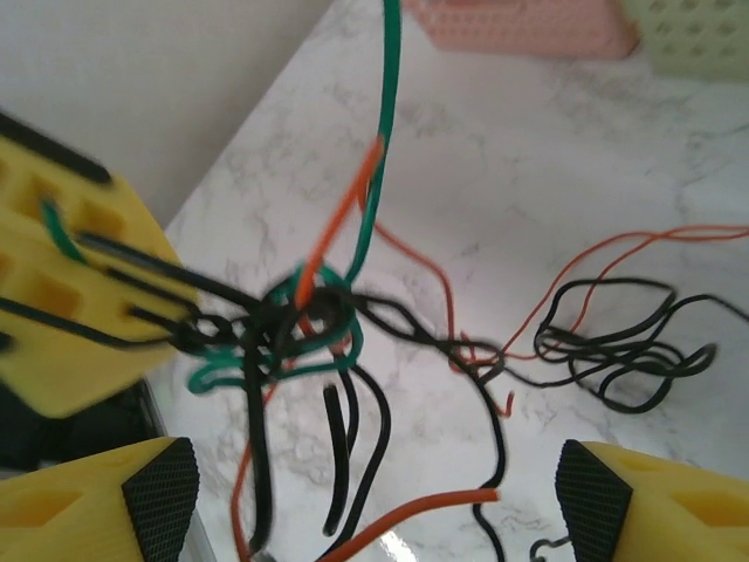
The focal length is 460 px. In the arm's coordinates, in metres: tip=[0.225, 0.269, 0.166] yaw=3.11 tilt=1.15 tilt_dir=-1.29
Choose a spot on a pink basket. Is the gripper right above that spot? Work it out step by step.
Pink basket: at (559, 28)
Going straight down, the gripper lands at: (583, 534)
Offset right in the image ~ 0.065 m, ignoring height (the point only appears left of the landing spot because of the viewpoint)
Offset up in the image ~ 0.286 m
Image right, in the arm's axes = (cos(yaw), sin(yaw)) = (cos(3.11), sin(3.11)) = (-1.000, 0.032)
Image up, in the arm's axes = (-sin(yaw), cos(yaw)) = (-0.032, -1.000)
Move = offset right * image right + offset up * image up = 0.065 * (-1.000, 0.032) + 0.286 * (-0.032, -1.000) = (-0.074, -0.284) m
Target = tip + move = (0.225, 0.269) + (-0.074, -0.284) = (0.151, -0.015) m
Distance to move = sqrt((-0.074)**2 + (-0.284)**2) = 0.293 m
Lined up (within 0.02 m)? 0.293 >= 0.02, so no
